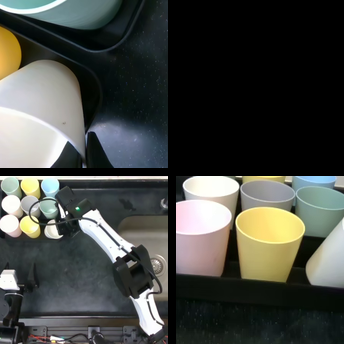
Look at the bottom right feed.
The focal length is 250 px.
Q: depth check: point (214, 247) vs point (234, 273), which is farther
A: Point (234, 273).
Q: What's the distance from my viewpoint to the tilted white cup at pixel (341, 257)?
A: 24.9 centimeters.
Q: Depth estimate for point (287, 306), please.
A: 28.8 centimeters.
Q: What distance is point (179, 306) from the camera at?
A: 28.4 centimeters.
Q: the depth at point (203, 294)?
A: 28.0 centimeters.
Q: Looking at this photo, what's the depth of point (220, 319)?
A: 27.4 centimeters.
